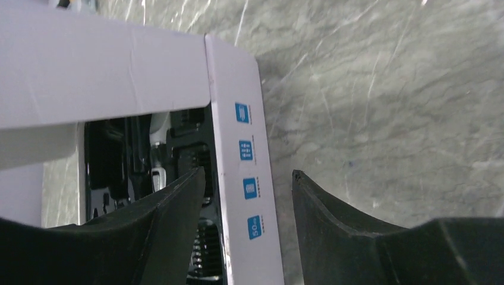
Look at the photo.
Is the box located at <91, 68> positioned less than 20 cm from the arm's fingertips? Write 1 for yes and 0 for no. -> 1
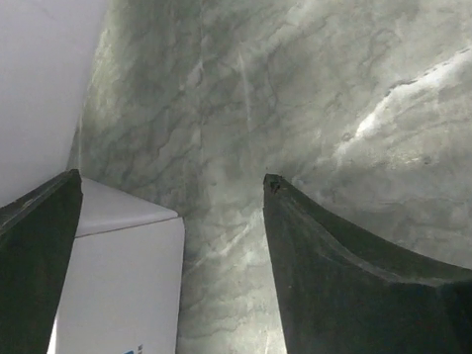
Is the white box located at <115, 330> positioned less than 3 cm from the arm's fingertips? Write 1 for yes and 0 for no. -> 0
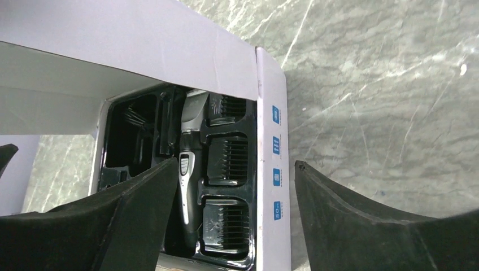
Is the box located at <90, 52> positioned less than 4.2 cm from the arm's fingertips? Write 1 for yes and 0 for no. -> 0
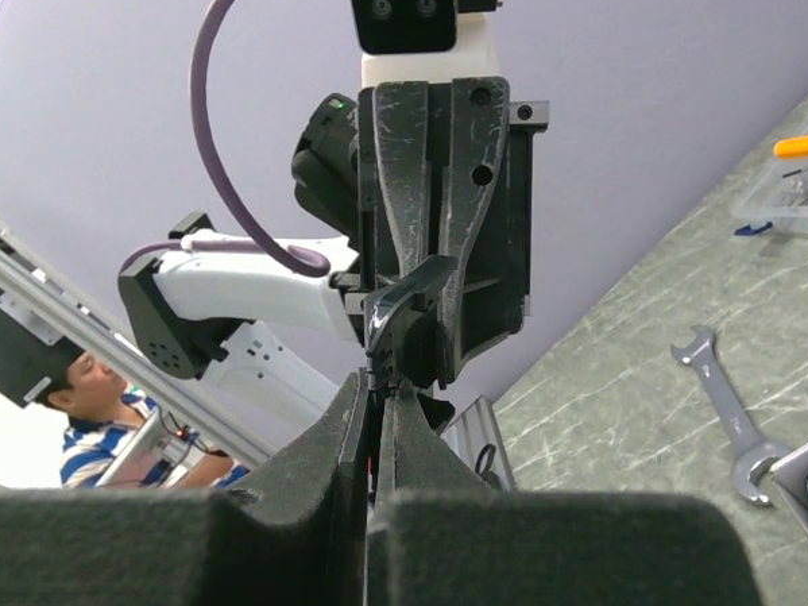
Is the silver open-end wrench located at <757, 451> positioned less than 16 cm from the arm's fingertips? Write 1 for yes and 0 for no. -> 0
